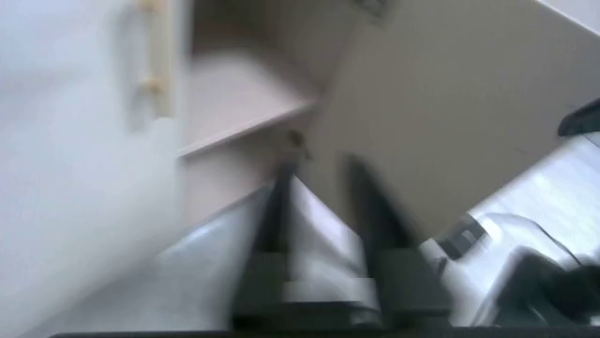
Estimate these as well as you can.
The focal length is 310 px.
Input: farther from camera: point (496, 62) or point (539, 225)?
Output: Point (539, 225)
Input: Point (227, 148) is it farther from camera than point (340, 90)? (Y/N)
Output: Y
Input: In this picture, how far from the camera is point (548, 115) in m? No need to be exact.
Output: About 0.46 m
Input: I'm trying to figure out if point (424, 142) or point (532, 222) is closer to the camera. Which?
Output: Point (424, 142)
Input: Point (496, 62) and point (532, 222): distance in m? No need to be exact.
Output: About 1.04 m
